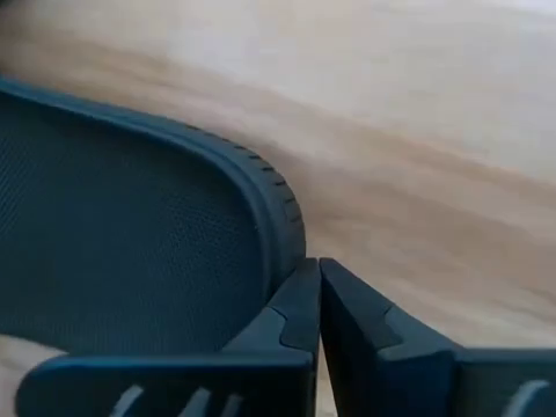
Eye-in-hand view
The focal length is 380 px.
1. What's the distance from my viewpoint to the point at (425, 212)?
Close to 0.106 m.
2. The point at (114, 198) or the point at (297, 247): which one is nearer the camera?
The point at (297, 247) is closer to the camera.
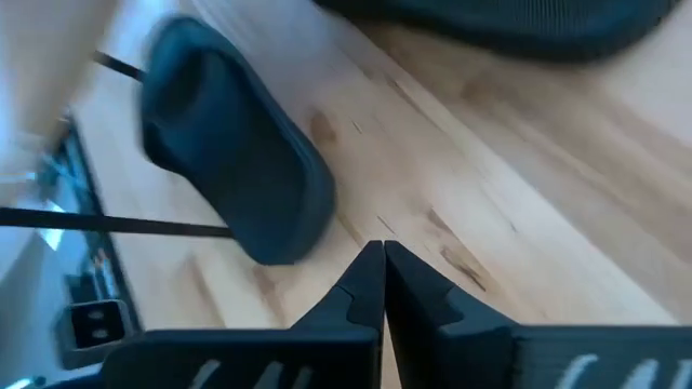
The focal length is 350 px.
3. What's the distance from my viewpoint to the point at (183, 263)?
Close to 0.299 m.
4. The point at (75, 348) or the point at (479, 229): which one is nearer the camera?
The point at (479, 229) is closer to the camera.
